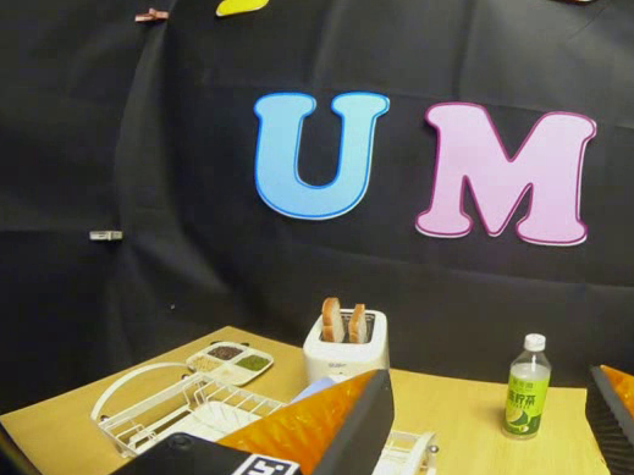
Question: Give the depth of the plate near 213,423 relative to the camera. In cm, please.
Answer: Maybe 57.1 centimeters.

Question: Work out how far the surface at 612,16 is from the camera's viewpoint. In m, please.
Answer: Estimated at 0.573 meters.

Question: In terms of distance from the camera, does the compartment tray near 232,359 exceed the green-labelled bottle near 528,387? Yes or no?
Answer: yes

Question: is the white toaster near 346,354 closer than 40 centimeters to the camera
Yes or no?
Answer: no

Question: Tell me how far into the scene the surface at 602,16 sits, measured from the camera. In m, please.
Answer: Estimated at 0.584 meters.

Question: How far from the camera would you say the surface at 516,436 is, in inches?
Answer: It's about 19.4 inches away.

